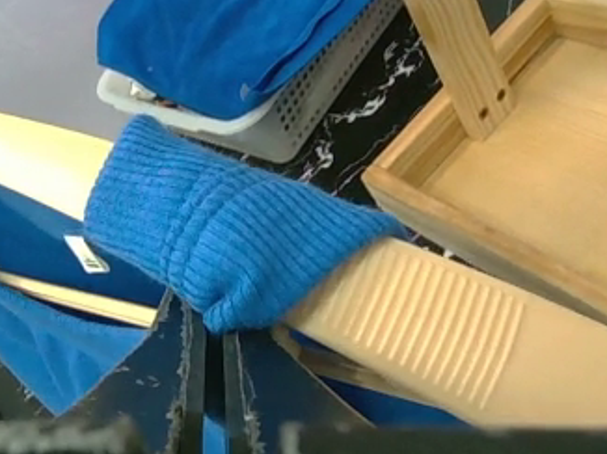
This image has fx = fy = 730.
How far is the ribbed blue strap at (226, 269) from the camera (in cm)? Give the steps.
True span ~ 2.7 cm
Opposite edges: (205, 323), (265, 171)
Apparent span = sqrt((265 - 205)**2 + (323 - 171)**2) = 163 px
Depth = focal length * true span / apparent span = 730 * 2.7 / 163 = 12.1 cm
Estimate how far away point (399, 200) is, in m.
0.572
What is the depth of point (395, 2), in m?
0.758
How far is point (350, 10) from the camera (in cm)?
64.8
